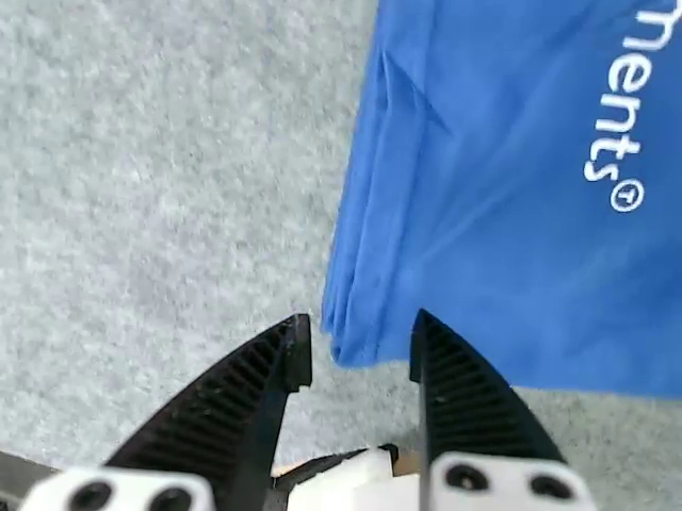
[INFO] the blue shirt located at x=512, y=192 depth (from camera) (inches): 7
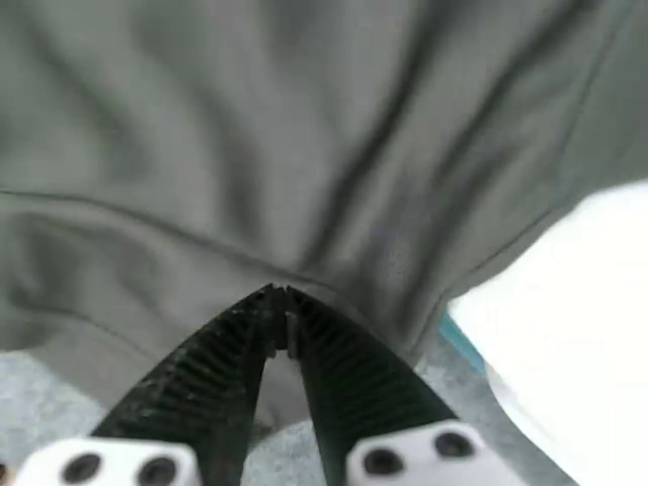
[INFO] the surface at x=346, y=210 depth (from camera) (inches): 5
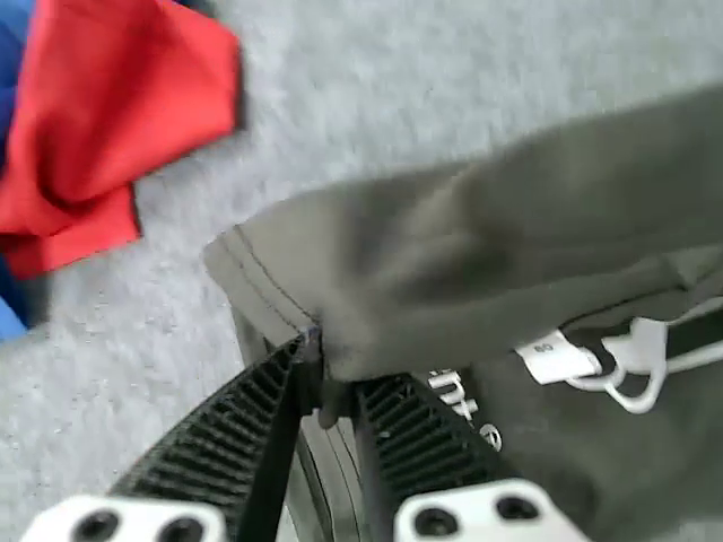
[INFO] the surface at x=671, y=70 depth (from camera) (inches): 9
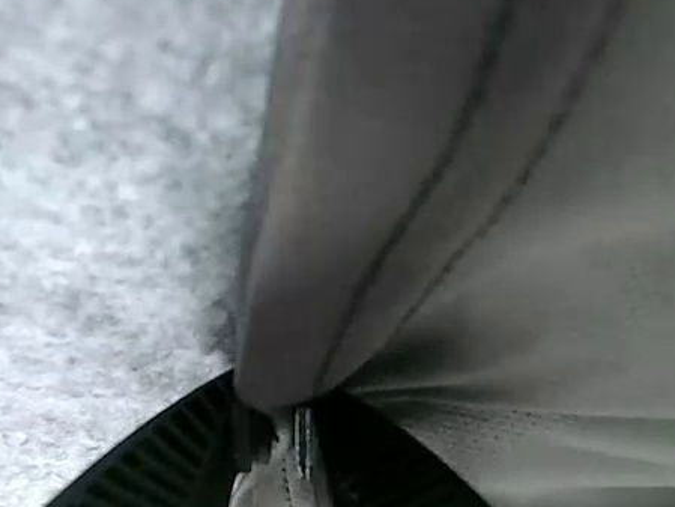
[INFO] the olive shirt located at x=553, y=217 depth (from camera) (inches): 3
